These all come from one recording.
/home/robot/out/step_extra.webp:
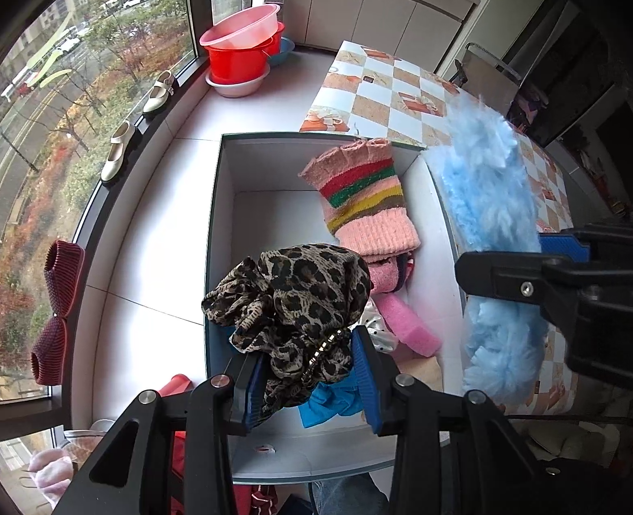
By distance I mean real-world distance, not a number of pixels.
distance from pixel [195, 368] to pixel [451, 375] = 75.3 cm
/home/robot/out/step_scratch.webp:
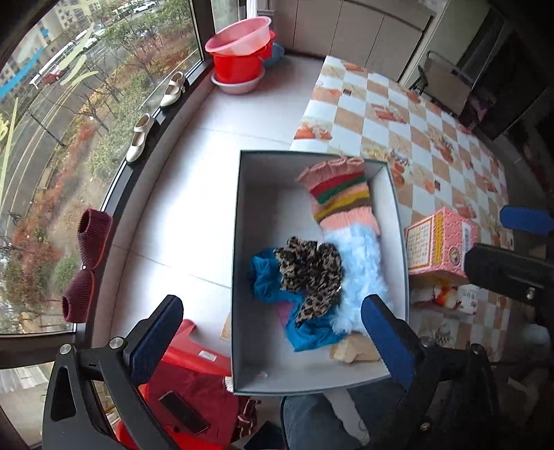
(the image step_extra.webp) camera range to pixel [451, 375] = 18.3 cm
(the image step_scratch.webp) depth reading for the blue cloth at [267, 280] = 23.3 cm
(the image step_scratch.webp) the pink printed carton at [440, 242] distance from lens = 18.2 cm
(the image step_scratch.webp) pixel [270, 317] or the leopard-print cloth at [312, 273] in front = the leopard-print cloth at [312, 273]
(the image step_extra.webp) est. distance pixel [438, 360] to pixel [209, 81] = 136.2 cm
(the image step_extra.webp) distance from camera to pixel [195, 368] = 67.7 cm
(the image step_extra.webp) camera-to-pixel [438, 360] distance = 20.4 cm
